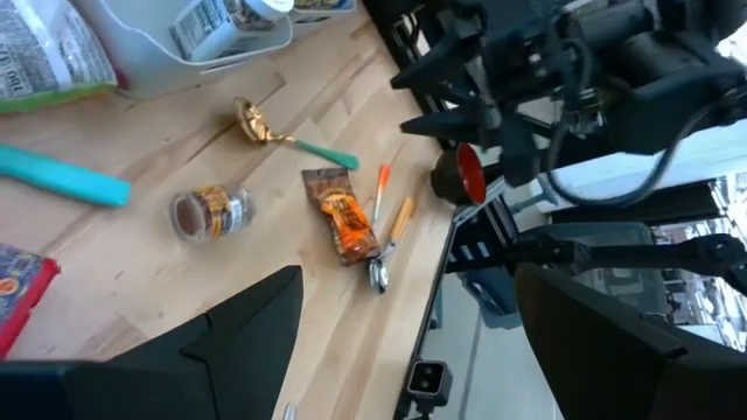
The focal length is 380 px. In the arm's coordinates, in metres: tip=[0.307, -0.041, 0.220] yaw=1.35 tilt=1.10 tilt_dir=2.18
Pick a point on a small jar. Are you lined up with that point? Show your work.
Small jar: pixel (214, 210)
Where the gripper would land, going straight down: (107, 322)
Offset right in the picture ≈ 0.038 m
Offset up in the picture ≈ 0.080 m
Picture right, in the arm's axes = (cos(yaw), sin(yaw)) = (cos(1.35), sin(1.35)) = (0.219, 0.976)
Picture up, in the arm's axes = (-sin(yaw), cos(yaw)) = (-0.976, 0.219)
Move = offset right * picture right + offset up * picture up = 0.038 * (0.219, 0.976) + 0.080 * (-0.976, 0.219) = (-0.070, 0.055) m
Target = tip + move = (0.307, -0.041) + (-0.070, 0.055) = (0.237, 0.014) m
Distance to move = sqrt((-0.070)^2 + 0.055^2) = 0.089 m
Lined up (within 0.02 m)? 0.089 >= 0.02, so no
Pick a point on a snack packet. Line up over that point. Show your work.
Snack packet: pixel (330, 194)
Where the gripper would land, going straight down: (107, 322)
Offset right in the picture ≈ 0.197 m
Offset up in the picture ≈ 0.160 m
Picture right, in the arm's axes = (cos(yaw), sin(yaw)) = (cos(1.35), sin(1.35)) = (0.219, 0.976)
Picture up, in the arm's axes = (-sin(yaw), cos(yaw)) = (-0.976, 0.219)
Move = offset right * picture right + offset up * picture up = 0.197 * (0.219, 0.976) + 0.160 * (-0.976, 0.219) = (-0.113, 0.227) m
Target = tip + move = (0.307, -0.041) + (-0.113, 0.227) = (0.194, 0.186) m
Distance to move = sqrt((-0.113)^2 + 0.227^2) = 0.254 m
Lined up already (within 0.02 m)? 0.254 >= 0.02, so no
